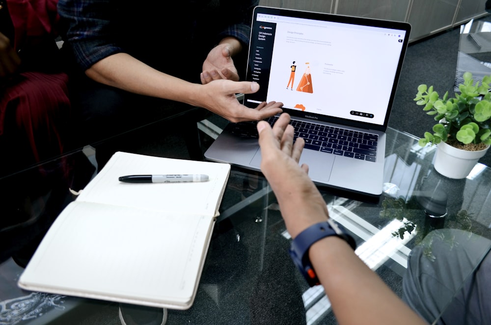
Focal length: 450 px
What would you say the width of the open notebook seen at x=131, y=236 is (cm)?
18.9 cm or so.
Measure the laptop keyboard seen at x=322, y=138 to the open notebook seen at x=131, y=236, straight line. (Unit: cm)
Estimated: 38.4 cm.
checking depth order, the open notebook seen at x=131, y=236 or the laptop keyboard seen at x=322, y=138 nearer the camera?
Closer: the open notebook
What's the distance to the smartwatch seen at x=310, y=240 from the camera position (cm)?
I'd estimate 47.7 cm.
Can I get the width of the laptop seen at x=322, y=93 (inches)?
I'd estimate 11.7 in.
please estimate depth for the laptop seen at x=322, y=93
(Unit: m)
I'd say 0.795 m.
